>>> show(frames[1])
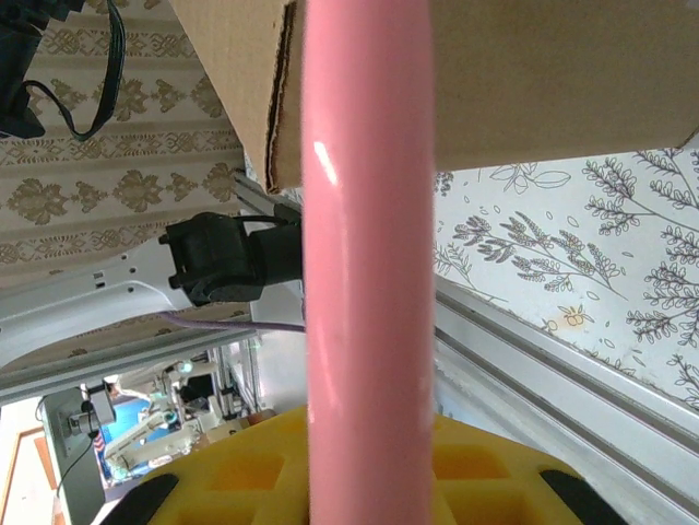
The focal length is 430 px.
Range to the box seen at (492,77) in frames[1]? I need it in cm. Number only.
8.6

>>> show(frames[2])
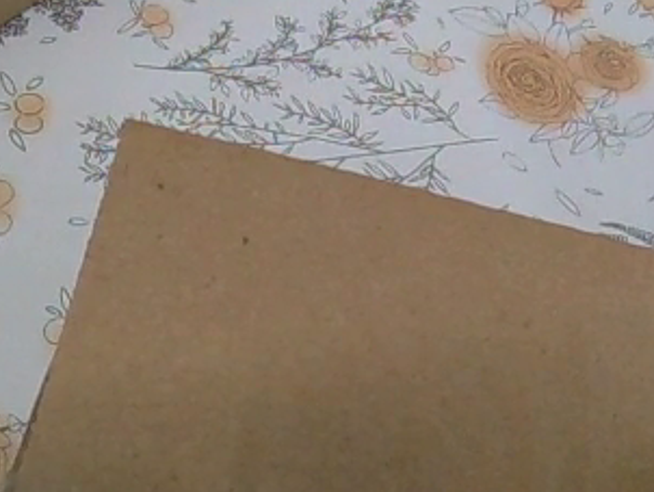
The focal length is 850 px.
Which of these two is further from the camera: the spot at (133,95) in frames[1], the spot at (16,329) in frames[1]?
spot at (133,95) in frames[1]

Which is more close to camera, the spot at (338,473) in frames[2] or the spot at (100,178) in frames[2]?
spot at (338,473) in frames[2]

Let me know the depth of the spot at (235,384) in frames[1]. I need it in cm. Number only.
118.8

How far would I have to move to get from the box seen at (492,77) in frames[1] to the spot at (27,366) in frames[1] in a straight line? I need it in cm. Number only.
81.7

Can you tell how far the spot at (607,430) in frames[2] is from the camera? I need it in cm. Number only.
10.8

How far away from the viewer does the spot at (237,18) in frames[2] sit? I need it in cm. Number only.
32.3

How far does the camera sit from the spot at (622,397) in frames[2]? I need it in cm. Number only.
11.2

